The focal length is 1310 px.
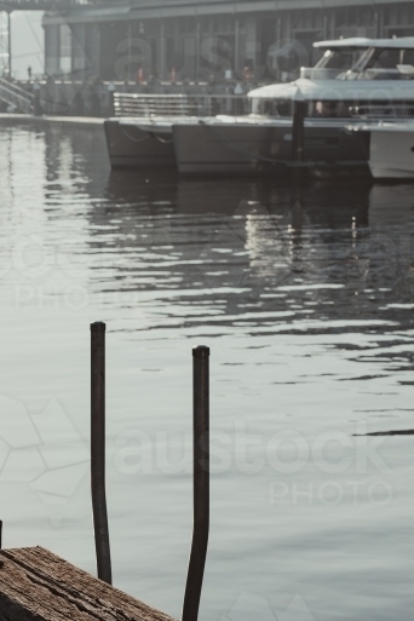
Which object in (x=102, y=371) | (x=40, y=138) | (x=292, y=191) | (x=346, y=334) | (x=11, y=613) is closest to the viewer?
(x=11, y=613)

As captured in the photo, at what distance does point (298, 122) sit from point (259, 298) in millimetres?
19090

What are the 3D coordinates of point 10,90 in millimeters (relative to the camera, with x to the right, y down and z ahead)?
(-11103, -12433, 73720)

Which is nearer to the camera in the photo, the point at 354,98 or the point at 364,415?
the point at 364,415

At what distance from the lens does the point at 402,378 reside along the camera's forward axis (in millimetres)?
12292

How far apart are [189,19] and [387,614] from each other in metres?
62.7

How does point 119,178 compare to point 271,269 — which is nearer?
point 271,269

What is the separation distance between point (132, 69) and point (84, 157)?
2619 cm

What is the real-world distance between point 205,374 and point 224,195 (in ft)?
90.0

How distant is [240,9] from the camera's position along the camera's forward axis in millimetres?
61820

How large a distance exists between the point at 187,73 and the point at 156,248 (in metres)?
44.9

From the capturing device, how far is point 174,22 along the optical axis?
68460mm

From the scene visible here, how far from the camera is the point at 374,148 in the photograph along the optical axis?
34968mm

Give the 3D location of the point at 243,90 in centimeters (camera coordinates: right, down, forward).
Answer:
(143, -860, 5142)

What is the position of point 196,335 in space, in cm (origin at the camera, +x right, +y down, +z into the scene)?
(-11, 28, 1445)

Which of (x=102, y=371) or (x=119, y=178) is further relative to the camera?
(x=119, y=178)

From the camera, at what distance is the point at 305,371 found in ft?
41.5

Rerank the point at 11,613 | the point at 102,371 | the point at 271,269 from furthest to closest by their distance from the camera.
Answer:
the point at 271,269, the point at 102,371, the point at 11,613

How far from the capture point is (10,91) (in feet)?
242

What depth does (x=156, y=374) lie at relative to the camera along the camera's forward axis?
12463 millimetres

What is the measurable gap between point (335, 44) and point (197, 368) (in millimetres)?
33835

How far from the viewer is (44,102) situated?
228 ft

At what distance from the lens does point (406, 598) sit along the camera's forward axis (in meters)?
7.02
